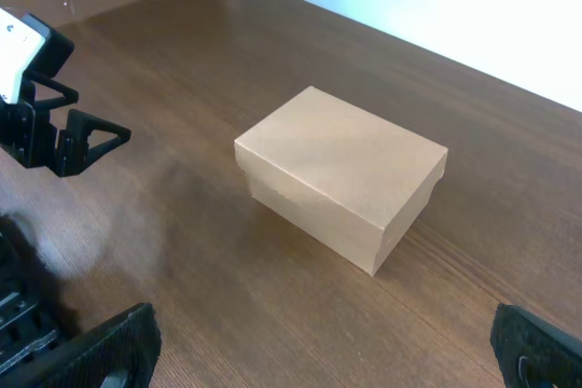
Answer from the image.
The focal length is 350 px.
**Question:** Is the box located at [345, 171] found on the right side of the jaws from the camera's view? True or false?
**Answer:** true

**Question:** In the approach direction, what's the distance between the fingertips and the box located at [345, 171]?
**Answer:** I'd say 10.5 in.

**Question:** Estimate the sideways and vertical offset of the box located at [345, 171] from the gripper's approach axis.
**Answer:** Move the gripper 0.6 in right and 2.3 in down.

